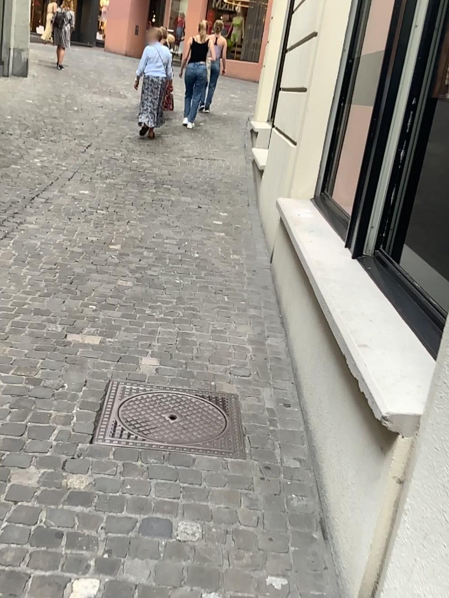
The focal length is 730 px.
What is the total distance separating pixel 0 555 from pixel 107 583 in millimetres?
320

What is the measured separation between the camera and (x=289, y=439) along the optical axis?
9.75ft

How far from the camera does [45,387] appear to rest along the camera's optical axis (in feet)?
10.2

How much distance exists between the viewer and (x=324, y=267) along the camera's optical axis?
126 inches

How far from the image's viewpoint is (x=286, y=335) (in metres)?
3.96

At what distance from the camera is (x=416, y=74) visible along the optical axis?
3.27 m

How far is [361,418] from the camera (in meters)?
2.29

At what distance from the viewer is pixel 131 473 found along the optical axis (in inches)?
101

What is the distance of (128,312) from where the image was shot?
4165 mm

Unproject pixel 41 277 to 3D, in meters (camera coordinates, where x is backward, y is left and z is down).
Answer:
(-4.52, 1.14, -0.13)

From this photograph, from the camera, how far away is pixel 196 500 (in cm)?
247

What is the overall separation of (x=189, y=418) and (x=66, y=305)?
4.59 ft

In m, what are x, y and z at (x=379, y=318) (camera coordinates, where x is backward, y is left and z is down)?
(-2.47, -0.52, 0.07)

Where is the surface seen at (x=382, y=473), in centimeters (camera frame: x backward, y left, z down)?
(-202, -43, 48)
